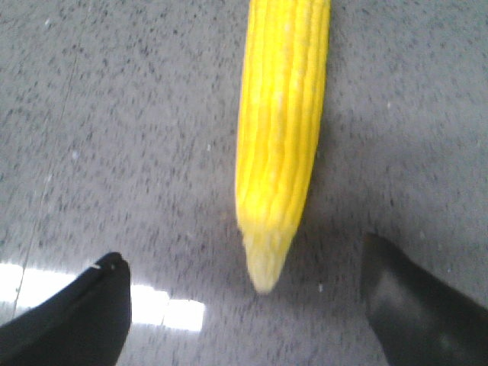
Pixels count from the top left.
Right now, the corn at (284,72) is 13 cm from the gripper tips.
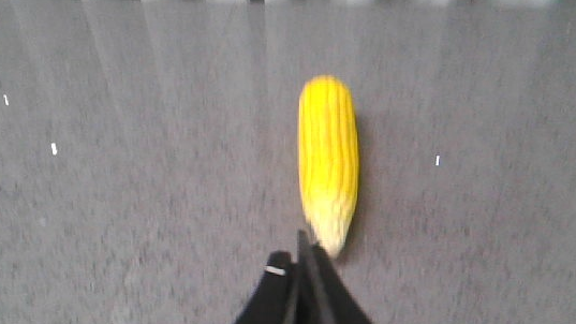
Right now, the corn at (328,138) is 29 cm from the gripper tips.
